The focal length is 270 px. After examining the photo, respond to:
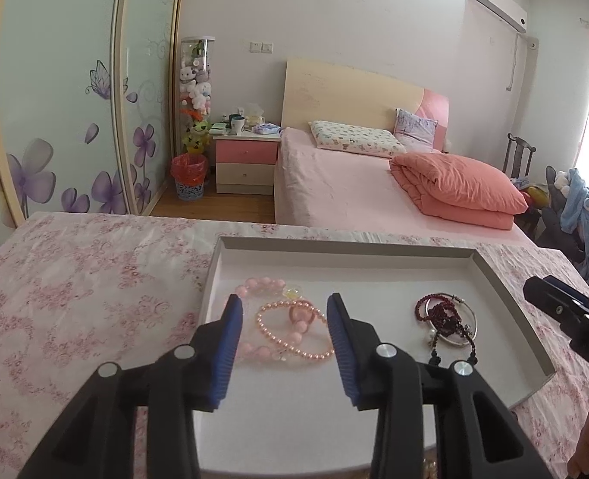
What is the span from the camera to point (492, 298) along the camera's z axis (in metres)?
0.256

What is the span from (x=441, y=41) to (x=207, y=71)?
79.68 inches

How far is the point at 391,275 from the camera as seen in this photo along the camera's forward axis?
11.20 inches

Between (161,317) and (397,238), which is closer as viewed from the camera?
(161,317)

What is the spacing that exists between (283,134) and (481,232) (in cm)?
143.9

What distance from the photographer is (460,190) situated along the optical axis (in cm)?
101.2

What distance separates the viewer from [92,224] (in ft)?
0.966

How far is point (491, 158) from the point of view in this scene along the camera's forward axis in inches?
91.10

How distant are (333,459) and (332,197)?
105.4 cm

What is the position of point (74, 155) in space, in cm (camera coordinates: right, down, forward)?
(-90.1, -34.7, 77.0)

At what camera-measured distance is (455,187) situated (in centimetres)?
101.2

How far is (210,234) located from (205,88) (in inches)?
69.73

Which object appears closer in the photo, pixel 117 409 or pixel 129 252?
pixel 117 409

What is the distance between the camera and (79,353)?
0.499 ft

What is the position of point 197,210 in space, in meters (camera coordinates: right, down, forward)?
(-0.659, -0.195, 1.710)

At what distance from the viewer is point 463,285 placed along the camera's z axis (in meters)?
0.283

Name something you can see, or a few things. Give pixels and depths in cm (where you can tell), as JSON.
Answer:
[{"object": "tray", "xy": [502, 288], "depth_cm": 24.5}, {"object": "pink bead bracelets", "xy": [286, 335]}]

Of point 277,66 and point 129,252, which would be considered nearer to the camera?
point 129,252
